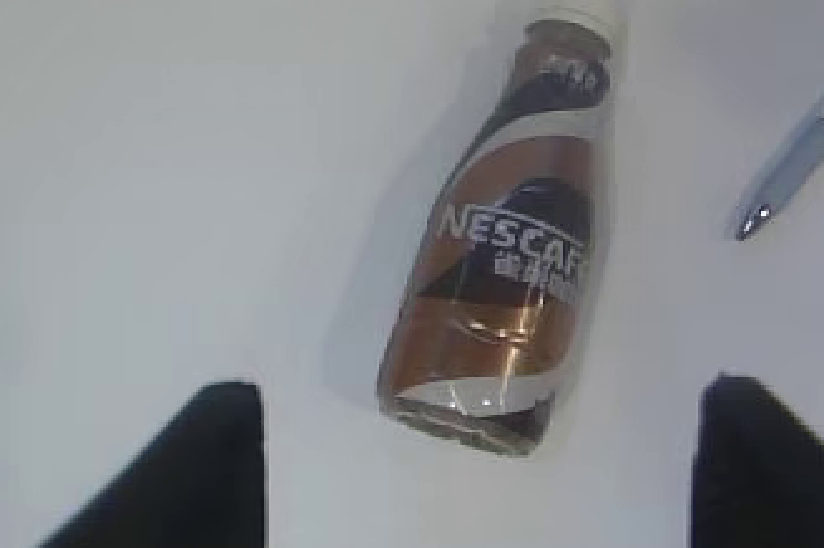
The left/right gap between the gripper fingers and the coffee bottle @ (506, 245) measures 1.2 centimetres right.
To be level with the coffee bottle @ (506, 245), the gripper must still advance 25.6 centimetres.
